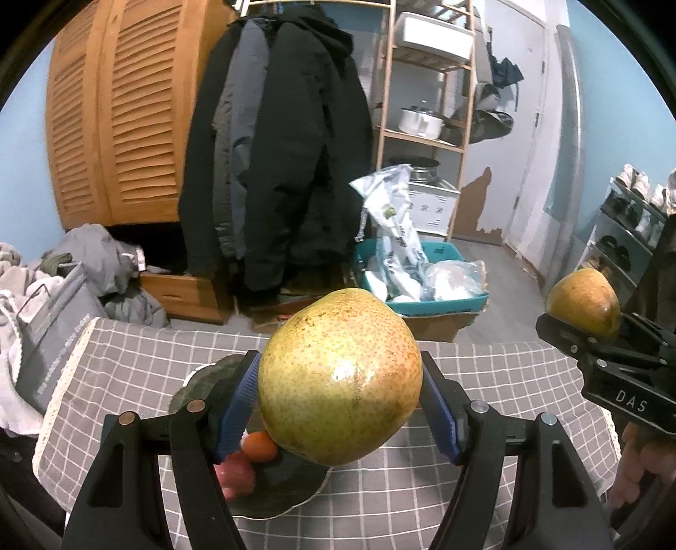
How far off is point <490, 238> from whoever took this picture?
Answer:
1.757 meters
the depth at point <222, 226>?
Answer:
0.578 meters
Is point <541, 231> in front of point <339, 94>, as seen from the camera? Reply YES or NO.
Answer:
NO
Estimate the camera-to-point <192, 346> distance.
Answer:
0.403 meters
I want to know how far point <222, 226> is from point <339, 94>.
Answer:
0.430 meters
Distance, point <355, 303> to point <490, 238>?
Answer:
2.081 meters
